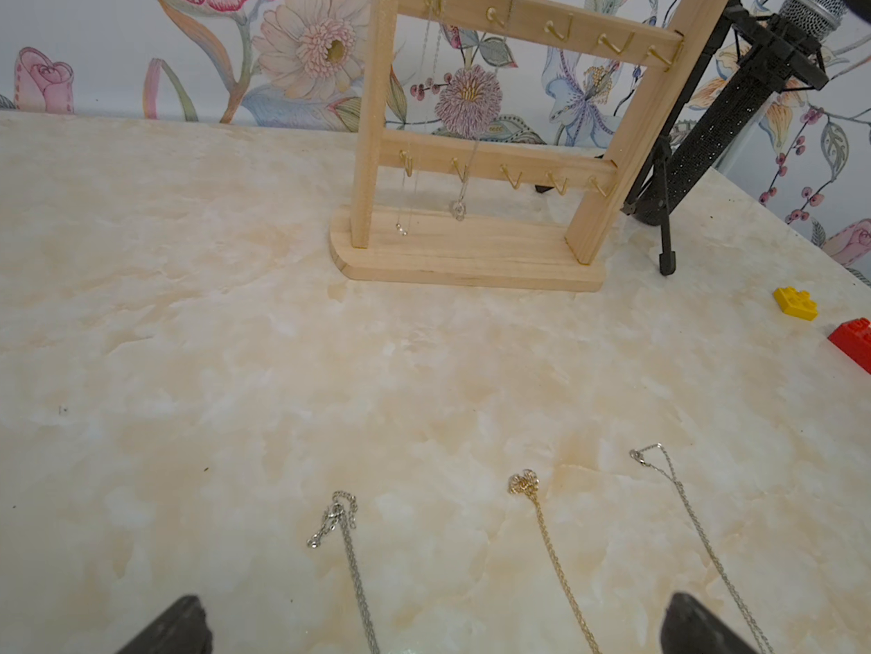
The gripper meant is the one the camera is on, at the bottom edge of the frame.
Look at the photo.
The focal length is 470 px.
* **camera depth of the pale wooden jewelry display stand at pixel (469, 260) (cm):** 39.4
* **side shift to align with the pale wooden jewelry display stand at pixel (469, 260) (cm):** right: 2.7
